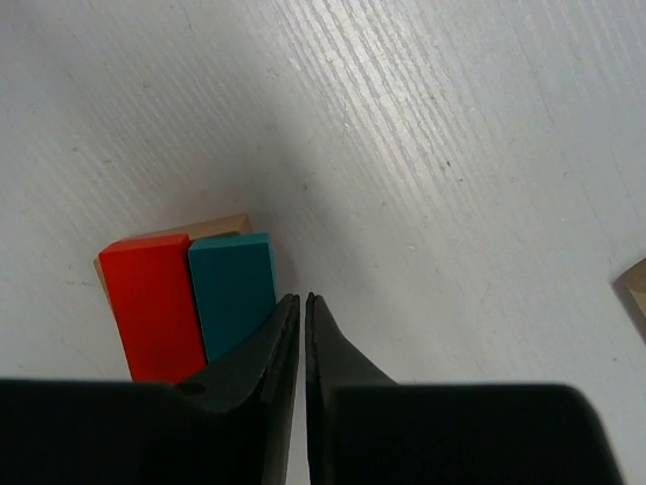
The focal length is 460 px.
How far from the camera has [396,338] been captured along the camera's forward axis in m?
0.19

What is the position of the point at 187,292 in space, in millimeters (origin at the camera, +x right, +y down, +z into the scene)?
(-42, 16, 141)

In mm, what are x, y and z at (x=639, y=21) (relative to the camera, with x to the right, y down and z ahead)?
(111, -77, 161)

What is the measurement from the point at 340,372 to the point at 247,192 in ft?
0.33

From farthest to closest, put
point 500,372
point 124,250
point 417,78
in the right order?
point 500,372 → point 417,78 → point 124,250

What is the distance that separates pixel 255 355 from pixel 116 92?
0.11 metres

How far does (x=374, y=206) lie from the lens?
0.17 metres

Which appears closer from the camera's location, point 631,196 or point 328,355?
point 328,355

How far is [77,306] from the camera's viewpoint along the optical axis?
17.9 cm

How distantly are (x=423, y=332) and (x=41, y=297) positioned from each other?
153 millimetres

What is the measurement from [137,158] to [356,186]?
8.0 cm

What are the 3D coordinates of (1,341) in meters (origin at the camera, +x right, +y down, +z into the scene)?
(-0.130, 0.040, 0.181)

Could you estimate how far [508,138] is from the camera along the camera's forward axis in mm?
169

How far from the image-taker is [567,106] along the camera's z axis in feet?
0.55

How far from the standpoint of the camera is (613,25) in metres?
0.16

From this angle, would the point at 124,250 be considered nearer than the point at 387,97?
Yes

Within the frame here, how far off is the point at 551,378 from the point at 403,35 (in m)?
0.15

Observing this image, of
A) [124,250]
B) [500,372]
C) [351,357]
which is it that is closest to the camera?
[351,357]

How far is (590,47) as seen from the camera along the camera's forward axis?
16.2 centimetres

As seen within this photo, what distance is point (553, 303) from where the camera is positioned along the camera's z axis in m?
0.19

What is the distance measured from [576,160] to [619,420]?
0.12 metres

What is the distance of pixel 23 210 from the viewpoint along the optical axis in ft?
0.55

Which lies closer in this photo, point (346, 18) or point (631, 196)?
point (346, 18)
